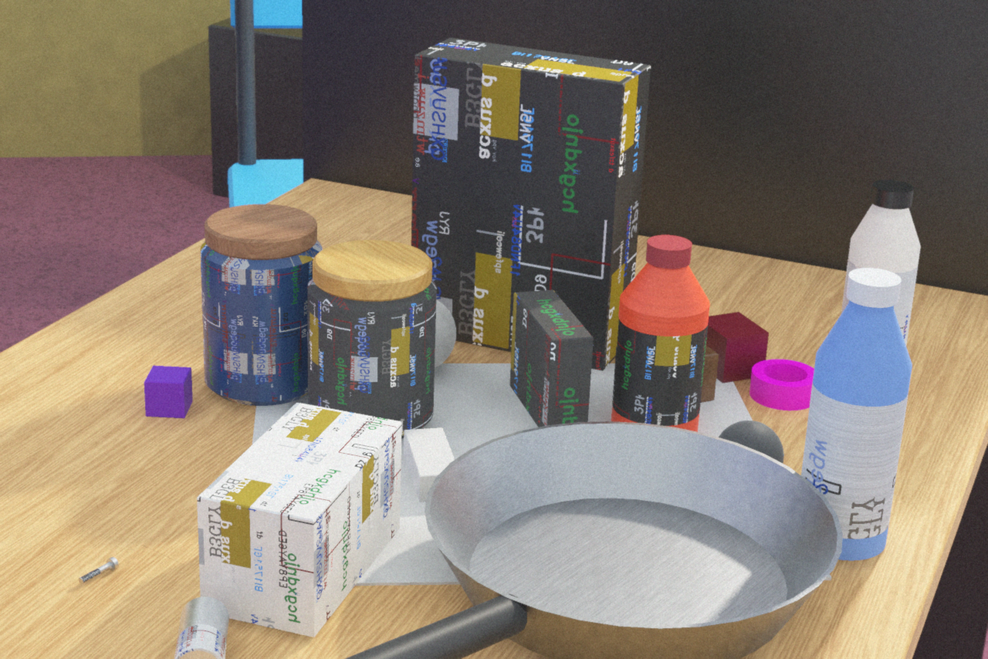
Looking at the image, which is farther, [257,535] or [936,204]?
[936,204]

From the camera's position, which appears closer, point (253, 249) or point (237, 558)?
point (237, 558)

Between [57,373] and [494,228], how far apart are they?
337 mm

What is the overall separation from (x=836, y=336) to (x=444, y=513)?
9.94 inches

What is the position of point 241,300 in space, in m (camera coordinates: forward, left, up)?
(1.157, 0.172, 0.020)

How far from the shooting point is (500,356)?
50.95 inches

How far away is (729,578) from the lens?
0.996 meters

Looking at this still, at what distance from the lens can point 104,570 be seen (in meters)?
0.982

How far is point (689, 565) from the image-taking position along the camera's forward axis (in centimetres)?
100.8

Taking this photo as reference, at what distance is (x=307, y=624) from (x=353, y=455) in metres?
0.101

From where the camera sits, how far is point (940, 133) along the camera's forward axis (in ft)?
4.664

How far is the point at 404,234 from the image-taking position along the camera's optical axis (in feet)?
5.035

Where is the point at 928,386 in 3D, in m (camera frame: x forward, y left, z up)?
(1.273, -0.326, -0.043)

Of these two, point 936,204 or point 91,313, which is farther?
point 936,204

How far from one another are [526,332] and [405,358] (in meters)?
0.105

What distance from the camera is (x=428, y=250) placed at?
1.293m

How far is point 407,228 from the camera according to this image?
61.11 inches
